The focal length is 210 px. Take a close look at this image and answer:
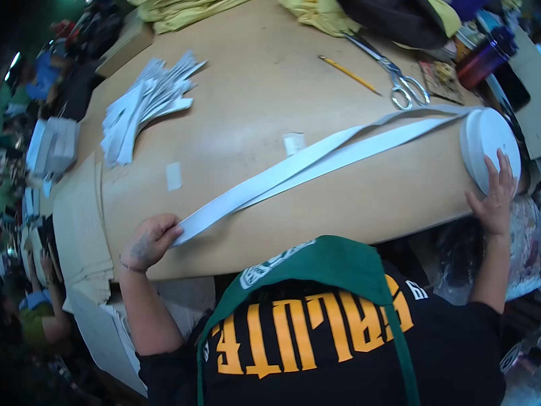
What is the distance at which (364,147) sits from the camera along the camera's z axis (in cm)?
32.1

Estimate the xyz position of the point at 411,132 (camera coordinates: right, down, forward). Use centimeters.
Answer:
(25.5, -13.2, 30.1)

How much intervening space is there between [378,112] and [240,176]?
0.923 ft

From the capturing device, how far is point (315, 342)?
0.154 m

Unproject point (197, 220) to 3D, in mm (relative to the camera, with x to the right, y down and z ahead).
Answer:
(-118, 27, 318)

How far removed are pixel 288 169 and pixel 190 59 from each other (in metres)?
0.347

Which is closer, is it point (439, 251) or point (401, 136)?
point (401, 136)

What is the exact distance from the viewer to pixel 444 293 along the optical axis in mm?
414

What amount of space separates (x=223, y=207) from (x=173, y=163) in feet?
0.514

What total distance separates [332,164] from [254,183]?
5.11 inches

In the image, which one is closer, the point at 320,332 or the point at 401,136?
the point at 320,332

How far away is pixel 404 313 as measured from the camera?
5.65 inches

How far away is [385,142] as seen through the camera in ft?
1.029

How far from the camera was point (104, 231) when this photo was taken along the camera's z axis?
16.20 inches

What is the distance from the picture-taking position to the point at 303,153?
33.7cm

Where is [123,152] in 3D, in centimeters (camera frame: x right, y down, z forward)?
(-34.8, -11.9, 38.9)

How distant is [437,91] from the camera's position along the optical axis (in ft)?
0.953

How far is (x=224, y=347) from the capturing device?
0.159m

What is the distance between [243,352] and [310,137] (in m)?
0.328

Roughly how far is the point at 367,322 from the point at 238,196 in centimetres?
26.0

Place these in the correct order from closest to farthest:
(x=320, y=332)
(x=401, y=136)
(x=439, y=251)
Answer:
1. (x=320, y=332)
2. (x=401, y=136)
3. (x=439, y=251)

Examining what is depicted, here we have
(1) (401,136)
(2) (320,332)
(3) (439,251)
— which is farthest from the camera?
(3) (439,251)
